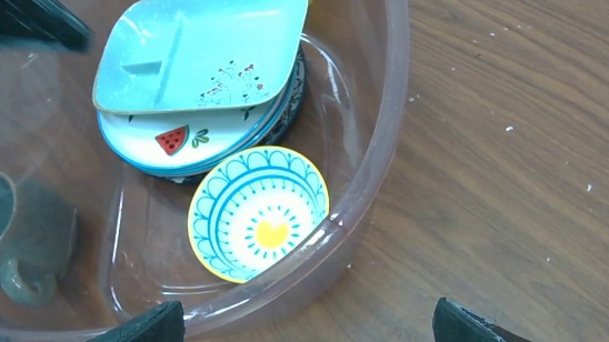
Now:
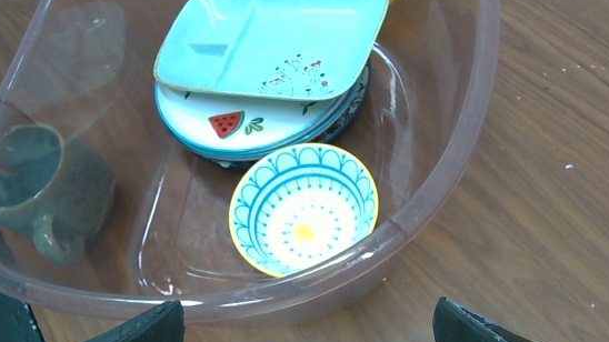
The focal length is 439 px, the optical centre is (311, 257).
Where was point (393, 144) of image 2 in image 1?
[339, 134]
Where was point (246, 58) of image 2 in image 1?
[181, 72]
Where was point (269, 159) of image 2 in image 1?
[219, 169]
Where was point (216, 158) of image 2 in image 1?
[168, 175]
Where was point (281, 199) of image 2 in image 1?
[238, 205]
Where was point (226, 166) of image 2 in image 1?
[180, 181]
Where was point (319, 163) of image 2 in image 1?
[268, 165]
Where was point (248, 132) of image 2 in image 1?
[195, 145]
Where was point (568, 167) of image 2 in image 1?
[508, 129]
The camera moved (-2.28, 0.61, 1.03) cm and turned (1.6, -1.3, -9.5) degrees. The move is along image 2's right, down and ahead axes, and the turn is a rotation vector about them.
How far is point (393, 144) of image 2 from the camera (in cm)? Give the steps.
Same point in image 1: (339, 134)
Lens distortion: small
Without the rotation = (339, 134) rotated by (-1.6, 1.3, 9.5) degrees = (368, 154)
Disparity in x = 368 - 393 = -25 px
Pixels from centre = 368 - 311 = 57 px
Depth = (focal length * move right - pixels from centre * move ahead) / disparity = (439 * (-2.28) - 57 * 1.03) / (-25) = (-1000.92 - 58.71) / (-25) = -1059.63 / (-25) = 42.4 cm
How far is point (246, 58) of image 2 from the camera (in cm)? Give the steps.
Same point in image 1: (181, 72)
Lens distortion: small
Without the rotation = (181, 72) rotated by (-1.6, 1.3, 9.5) degrees = (224, 70)
Disparity in x = 224 - 246 = -22 px
Pixels from centre = 224 - 311 = -87 px
Depth = (focal length * move right - pixels from centre * move ahead) / disparity = (439 * (-2.28) - (-87) * 1.03) / (-22) = (-1000.92 - (-89.61)) / (-22) = -911.31 / (-22) = 41.4 cm
